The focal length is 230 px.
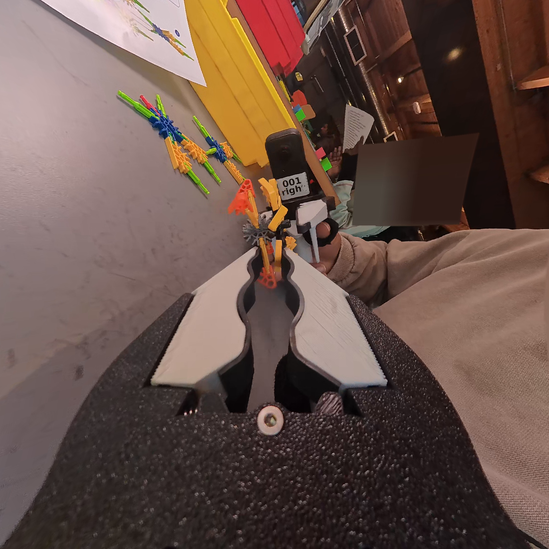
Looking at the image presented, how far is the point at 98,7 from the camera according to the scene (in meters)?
0.21

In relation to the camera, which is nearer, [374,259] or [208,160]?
[208,160]

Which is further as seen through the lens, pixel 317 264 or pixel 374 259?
pixel 374 259

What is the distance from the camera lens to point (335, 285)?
10.2cm

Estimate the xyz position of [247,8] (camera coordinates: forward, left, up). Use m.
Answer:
(0.541, 0.063, 0.626)

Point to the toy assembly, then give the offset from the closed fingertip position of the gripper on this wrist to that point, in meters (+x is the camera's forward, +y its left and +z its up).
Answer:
(264, 226), offset (-0.008, 0.006, 0.016)

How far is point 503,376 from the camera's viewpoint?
21.2 cm

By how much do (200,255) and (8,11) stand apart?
0.628ft

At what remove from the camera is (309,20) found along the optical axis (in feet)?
2.59

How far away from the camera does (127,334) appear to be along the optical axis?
0.397 ft

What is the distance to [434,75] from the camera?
3181 mm

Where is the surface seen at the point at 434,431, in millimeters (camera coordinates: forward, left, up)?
(54, -37, -37)

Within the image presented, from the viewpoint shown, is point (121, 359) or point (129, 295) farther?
point (129, 295)

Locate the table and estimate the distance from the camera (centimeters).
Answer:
(74, 237), 12.0 centimeters

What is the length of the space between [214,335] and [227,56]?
43.2 centimetres

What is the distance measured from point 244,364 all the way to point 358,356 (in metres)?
0.04

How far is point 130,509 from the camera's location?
0.04m

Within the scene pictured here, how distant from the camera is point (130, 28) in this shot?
23.9cm

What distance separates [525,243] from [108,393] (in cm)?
43.9
